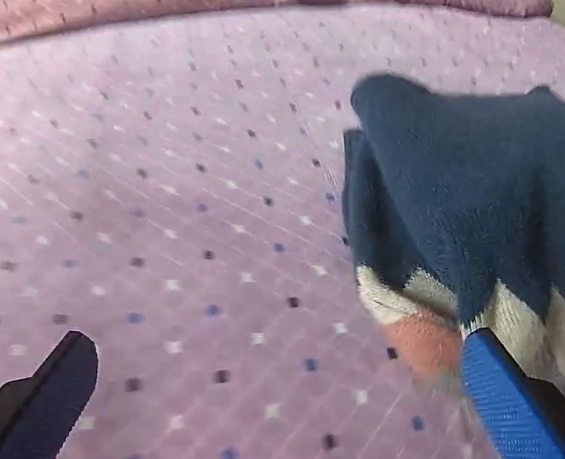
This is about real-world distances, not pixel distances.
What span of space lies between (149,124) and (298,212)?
0.620 feet

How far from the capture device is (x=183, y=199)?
36.1 cm

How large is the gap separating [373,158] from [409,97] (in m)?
0.06

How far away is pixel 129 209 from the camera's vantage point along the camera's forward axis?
1.142 feet

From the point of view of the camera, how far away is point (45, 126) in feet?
1.40

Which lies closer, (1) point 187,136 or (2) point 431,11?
(1) point 187,136

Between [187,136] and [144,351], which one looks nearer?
[144,351]

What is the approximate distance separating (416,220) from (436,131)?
8.6 cm

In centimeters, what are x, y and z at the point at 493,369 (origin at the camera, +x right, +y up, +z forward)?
(5.1, -3.4, 9.6)

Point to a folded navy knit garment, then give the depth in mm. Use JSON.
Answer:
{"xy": [514, 217], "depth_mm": 231}

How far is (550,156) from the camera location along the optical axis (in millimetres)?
286

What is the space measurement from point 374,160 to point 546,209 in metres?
0.13

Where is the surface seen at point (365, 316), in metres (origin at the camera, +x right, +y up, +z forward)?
(0.055, -0.058, 0.289)

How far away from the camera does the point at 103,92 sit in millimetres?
479

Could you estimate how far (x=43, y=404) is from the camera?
8.2 centimetres

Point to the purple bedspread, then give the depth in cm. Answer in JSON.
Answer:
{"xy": [58, 253], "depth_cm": 30.9}

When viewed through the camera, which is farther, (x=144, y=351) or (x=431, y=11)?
(x=431, y=11)

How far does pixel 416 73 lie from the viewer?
0.55 meters

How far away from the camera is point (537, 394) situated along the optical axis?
80mm
